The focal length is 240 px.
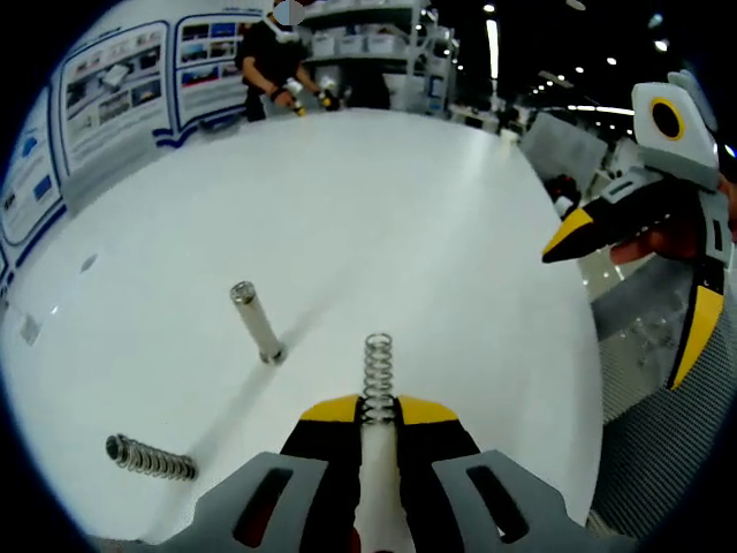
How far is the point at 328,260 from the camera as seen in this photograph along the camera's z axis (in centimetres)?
19.6

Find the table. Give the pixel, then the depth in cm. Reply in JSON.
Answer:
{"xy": [380, 196], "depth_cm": 29.0}

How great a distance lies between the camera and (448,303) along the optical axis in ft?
0.568

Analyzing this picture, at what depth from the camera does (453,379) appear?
131mm

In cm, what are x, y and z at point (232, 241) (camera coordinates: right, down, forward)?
(-13.7, -4.0, 20.8)

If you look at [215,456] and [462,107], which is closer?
[215,456]

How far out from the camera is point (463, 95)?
3779 millimetres

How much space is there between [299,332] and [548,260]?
172 mm

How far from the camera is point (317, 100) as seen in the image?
3.801ft

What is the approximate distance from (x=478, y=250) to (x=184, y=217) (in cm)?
35.2

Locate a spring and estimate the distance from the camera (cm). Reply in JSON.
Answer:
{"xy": [375, 366], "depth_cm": 13.1}

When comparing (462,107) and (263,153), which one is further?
(462,107)

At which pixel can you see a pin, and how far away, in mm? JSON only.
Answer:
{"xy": [255, 323], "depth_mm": 103}

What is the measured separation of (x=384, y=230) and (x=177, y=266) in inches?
8.13

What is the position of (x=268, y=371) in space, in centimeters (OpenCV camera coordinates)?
(-6.0, 5.2, 12.6)

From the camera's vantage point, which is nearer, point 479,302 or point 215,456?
point 215,456

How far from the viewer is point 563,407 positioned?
0.112m

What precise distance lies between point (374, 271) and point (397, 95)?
89.35 inches

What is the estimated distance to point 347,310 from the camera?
162 mm

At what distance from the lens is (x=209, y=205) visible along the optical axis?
0.852 ft
